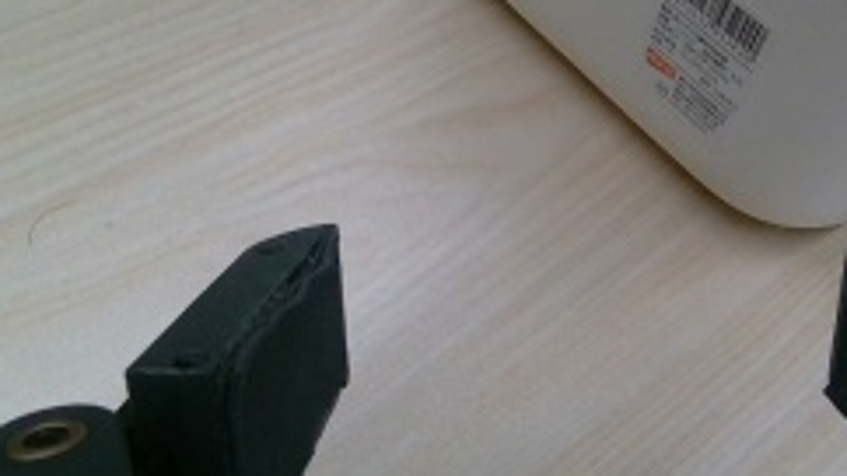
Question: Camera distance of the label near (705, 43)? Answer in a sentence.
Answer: The camera is separated from the label near (705, 43) by 0.164m.

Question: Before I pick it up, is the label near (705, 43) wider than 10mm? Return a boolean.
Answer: True

